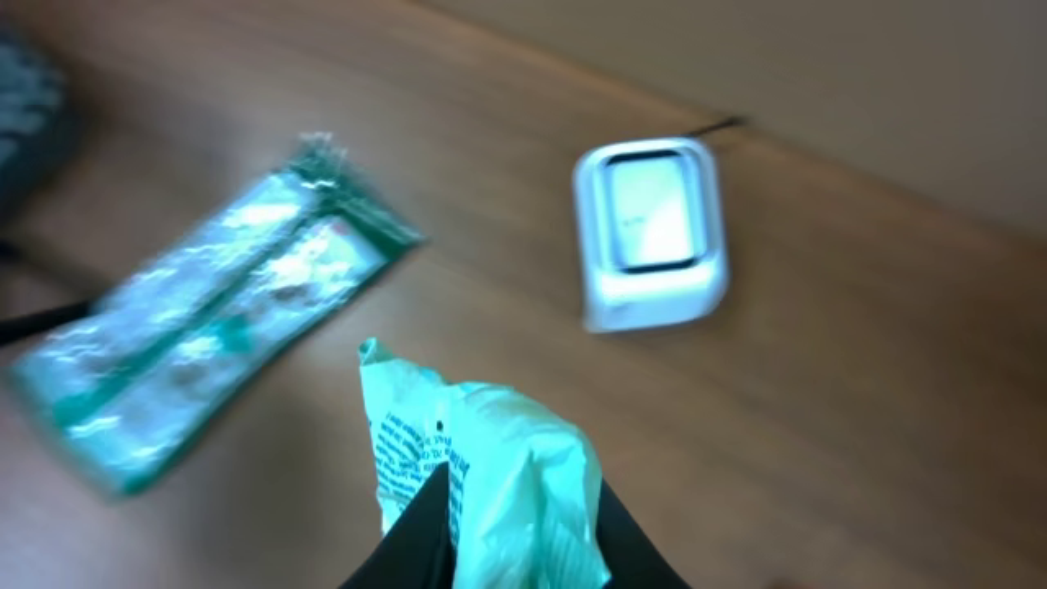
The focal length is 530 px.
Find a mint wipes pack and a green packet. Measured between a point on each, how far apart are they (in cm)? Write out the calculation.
Mint wipes pack: at (517, 455), depth ~ 7.7 cm
Green packet: at (128, 377), depth ~ 40.1 cm
Offset across the image ~ 30.0 cm
Depth offset = 40.1 - 7.7 = 32.4 cm
Straight-line distance = sqrt(offset across the image**2 + depth offset**2) = sqrt(30.0**2 + 32.4**2) = 44.2 cm
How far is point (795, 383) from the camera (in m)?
0.404
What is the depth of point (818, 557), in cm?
36.5
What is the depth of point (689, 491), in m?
0.380
